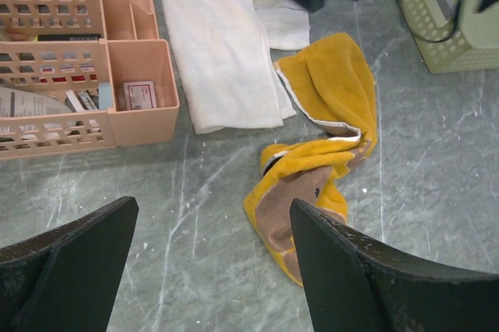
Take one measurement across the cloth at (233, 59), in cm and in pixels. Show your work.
Actual size: about 13.5 cm
Opposite edges: (180, 74), (269, 50)
Apparent size = sqrt((269 - 180)^2 + (74 - 50)^2) = 92 px
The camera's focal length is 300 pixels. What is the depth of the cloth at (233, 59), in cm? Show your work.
Distance = focal length * actual size / apparent size = 300 * 13.5 / 92 = 44.0 cm
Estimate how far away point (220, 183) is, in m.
0.38
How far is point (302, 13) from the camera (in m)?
0.48
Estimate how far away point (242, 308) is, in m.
0.34
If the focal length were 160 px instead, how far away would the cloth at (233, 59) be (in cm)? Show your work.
Distance = focal length * actual size / apparent size = 160 * 13.5 / 92 = 23.5 cm
